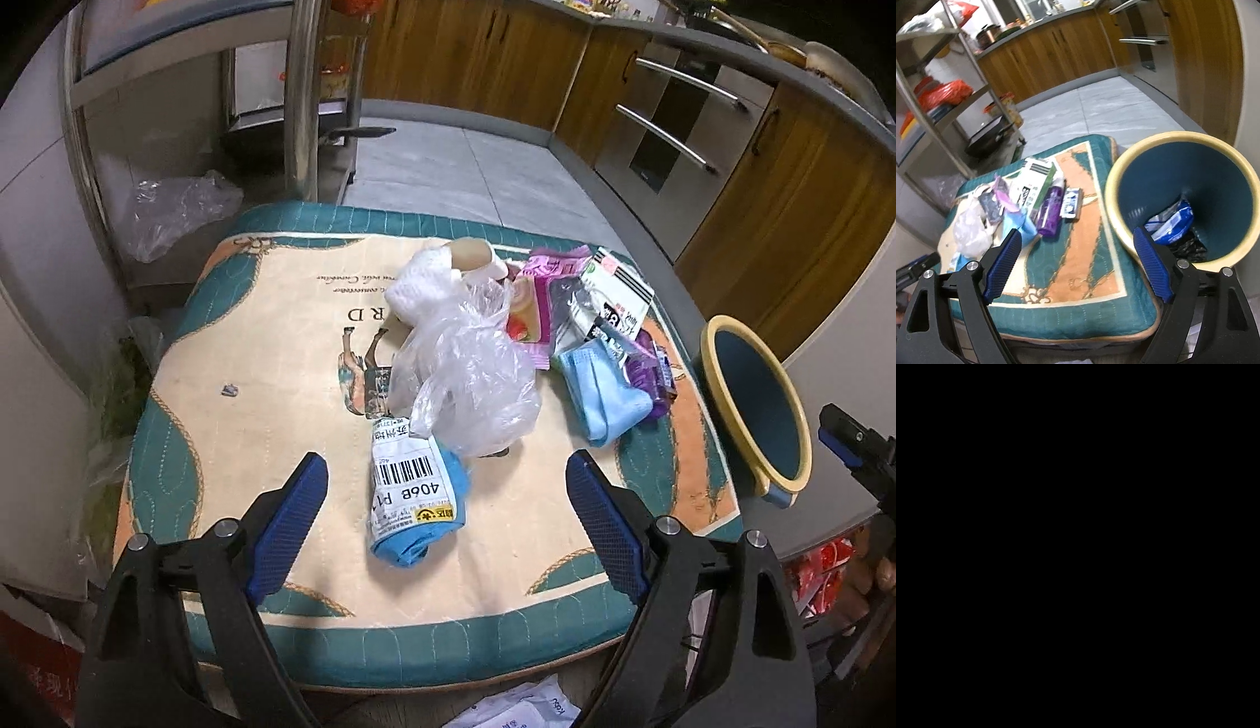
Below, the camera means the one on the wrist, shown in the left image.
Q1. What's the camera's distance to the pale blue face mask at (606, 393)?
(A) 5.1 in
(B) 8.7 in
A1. B

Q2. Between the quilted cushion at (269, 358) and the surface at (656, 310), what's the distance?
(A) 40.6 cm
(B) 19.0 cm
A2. A

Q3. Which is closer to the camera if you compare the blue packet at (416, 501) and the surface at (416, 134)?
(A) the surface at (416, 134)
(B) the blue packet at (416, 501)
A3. B

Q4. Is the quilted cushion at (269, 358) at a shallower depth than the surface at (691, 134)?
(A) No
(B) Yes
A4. B

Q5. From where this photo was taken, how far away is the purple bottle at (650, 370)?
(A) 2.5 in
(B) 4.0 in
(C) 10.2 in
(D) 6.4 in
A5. C

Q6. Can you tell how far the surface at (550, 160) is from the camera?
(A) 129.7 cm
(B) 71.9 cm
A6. A

